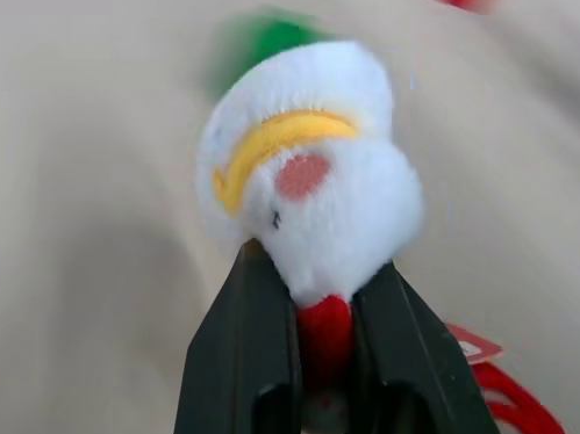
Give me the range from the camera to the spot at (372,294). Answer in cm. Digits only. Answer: 6.7
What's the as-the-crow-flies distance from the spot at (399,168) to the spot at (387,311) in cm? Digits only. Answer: 2.3
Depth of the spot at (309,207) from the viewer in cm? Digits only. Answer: 6.9
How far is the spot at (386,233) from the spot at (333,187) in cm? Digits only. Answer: 1.1
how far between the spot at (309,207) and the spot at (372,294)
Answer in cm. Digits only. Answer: 1.6
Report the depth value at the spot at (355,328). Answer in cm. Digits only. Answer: 6.4
